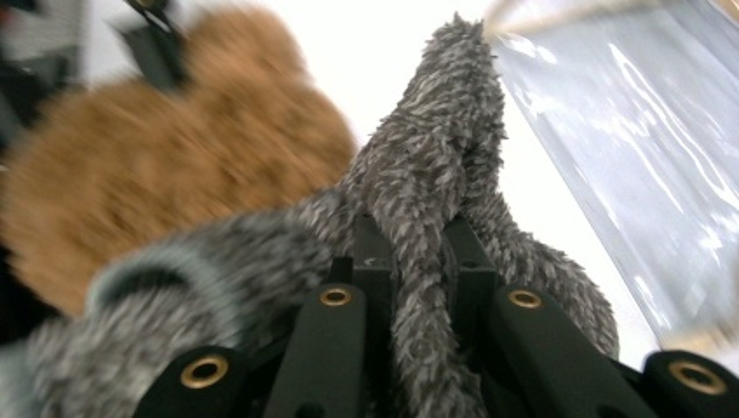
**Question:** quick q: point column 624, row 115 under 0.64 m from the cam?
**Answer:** Yes.

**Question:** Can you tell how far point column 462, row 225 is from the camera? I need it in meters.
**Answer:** Around 0.091 m.

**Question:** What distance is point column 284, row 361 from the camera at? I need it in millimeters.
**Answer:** Around 54 mm.

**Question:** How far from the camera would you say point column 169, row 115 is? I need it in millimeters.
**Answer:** Around 140 mm.

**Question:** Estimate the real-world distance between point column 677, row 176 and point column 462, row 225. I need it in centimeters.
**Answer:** Around 22.0 cm.

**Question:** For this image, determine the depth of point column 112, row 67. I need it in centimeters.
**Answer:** Around 27.2 cm.

